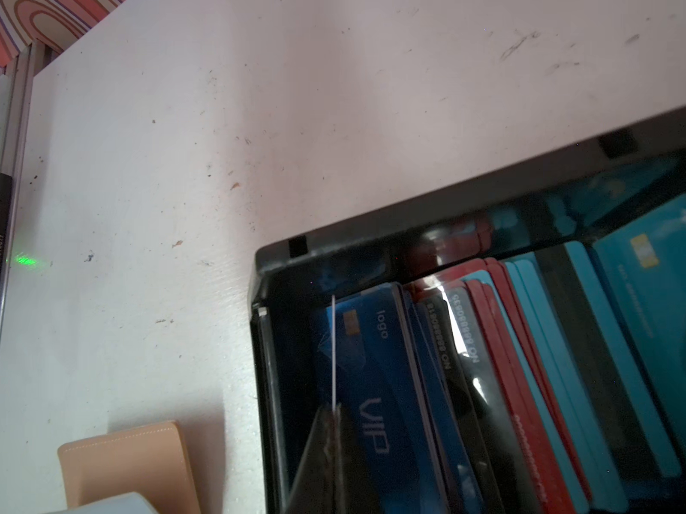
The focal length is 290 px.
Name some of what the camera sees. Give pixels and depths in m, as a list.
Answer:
- blue VIP card (369, 401): 0.131 m
- thin card (334, 351): 0.146 m

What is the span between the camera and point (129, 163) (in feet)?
0.882

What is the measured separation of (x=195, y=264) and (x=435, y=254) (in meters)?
0.178

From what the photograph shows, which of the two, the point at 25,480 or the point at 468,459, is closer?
the point at 468,459

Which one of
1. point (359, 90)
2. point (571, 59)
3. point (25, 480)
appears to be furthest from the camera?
point (25, 480)

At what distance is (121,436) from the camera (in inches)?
6.91

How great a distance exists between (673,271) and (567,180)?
6.0 centimetres

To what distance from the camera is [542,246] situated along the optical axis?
0.138 m

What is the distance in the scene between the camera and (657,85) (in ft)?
0.466

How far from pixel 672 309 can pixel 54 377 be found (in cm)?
39.3

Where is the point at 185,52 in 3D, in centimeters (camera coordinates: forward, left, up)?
(27.7, 15.4, 18.8)

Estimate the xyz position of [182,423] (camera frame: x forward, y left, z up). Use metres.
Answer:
(0.189, 0.106, -0.104)

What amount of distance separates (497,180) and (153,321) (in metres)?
0.240

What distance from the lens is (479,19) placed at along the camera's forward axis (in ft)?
0.592

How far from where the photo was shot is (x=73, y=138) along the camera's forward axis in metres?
0.314

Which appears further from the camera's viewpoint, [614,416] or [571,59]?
[571,59]

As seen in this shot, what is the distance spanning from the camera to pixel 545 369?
114 millimetres

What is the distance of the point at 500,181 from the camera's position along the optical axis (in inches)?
3.10
